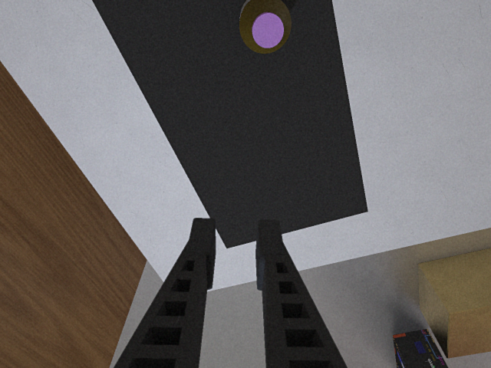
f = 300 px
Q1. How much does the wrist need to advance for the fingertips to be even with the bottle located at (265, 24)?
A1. Approx. 0.246 m

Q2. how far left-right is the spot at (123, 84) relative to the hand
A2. 0.178 m left

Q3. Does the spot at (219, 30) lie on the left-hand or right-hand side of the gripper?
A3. Left

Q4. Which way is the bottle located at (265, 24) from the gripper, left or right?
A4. Right

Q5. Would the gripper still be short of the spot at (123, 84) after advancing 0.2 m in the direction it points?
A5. Yes

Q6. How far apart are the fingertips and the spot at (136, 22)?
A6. Approx. 0.417 m

